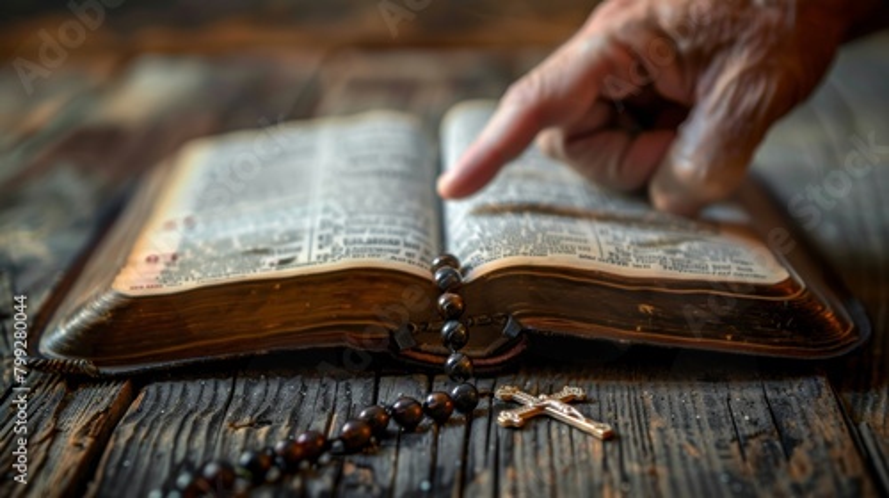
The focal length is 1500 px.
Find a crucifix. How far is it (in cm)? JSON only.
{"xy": [550, 408], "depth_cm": 49.5}
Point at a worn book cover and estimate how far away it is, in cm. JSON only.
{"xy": [383, 237], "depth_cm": 55.7}
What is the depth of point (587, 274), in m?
0.53
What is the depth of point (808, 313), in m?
0.53
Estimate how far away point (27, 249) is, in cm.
64.6
